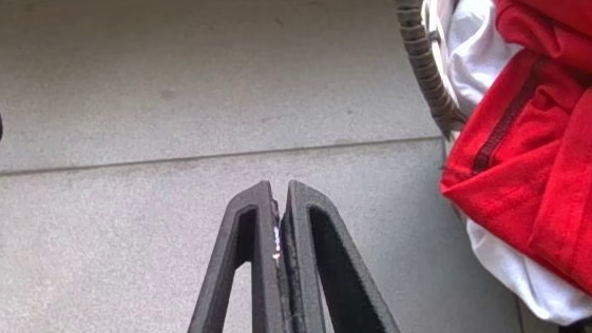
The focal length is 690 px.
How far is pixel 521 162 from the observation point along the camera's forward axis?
0.374 metres

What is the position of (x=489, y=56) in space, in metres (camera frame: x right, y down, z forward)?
(0.112, -0.065, 0.432)

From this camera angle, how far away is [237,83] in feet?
2.642

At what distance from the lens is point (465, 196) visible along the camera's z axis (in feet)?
1.232

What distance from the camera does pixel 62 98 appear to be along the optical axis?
2.614 feet

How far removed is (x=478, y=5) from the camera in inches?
17.40

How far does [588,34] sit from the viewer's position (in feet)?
1.245

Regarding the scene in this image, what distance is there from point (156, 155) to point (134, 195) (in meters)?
0.053

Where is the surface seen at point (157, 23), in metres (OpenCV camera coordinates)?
(-0.171, -0.174, 0.837)

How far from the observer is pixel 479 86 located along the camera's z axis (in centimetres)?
42.9

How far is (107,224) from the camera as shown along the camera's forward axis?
0.734 m

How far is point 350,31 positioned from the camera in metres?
0.833

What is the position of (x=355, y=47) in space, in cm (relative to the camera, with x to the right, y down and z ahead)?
(6.3, -13.7, 82.4)

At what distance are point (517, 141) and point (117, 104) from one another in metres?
0.523

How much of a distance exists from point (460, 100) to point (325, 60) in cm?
40.3

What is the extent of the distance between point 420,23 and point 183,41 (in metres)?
0.501

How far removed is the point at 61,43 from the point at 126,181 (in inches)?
8.10

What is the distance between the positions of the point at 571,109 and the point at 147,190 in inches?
19.02
